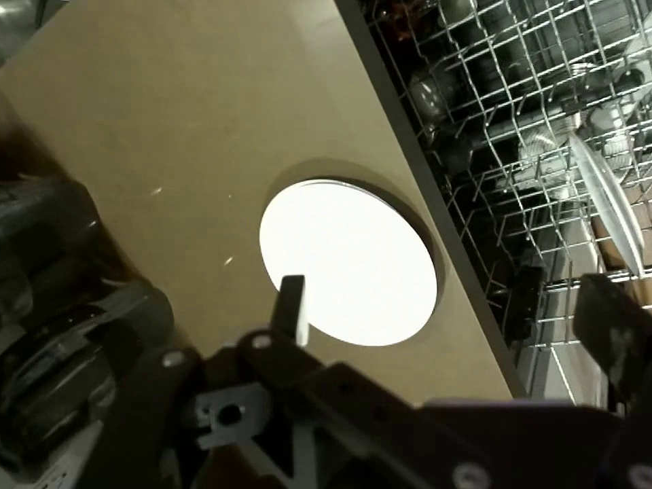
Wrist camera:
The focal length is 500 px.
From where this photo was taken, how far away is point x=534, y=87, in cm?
67.7 centimetres
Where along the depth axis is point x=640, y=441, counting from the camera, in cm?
7.2 centimetres
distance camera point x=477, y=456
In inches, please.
2.8 inches
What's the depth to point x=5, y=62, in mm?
638 millimetres
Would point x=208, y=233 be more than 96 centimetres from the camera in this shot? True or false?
false
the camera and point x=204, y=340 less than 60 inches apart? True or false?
true
